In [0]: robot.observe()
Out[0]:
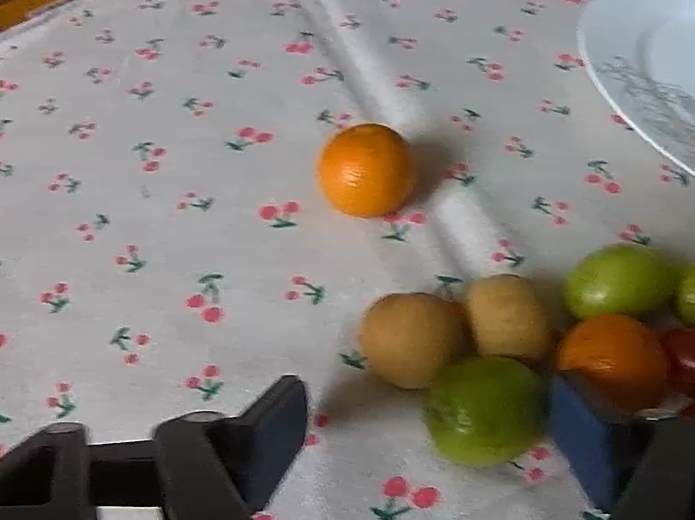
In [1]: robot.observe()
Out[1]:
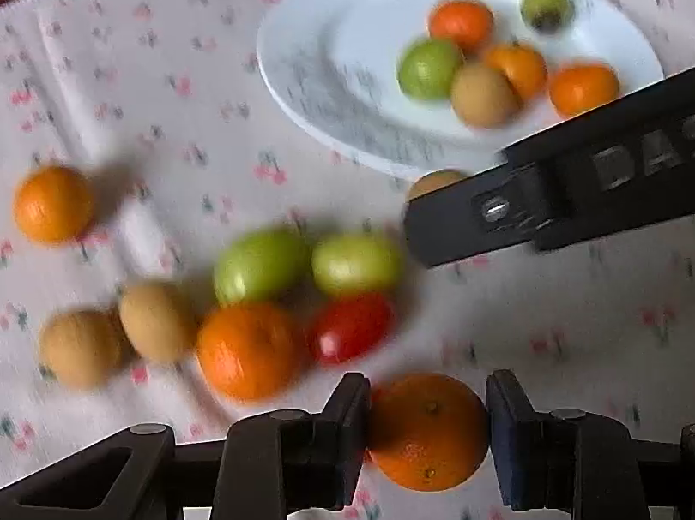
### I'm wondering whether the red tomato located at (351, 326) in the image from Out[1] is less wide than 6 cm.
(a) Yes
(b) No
(a)

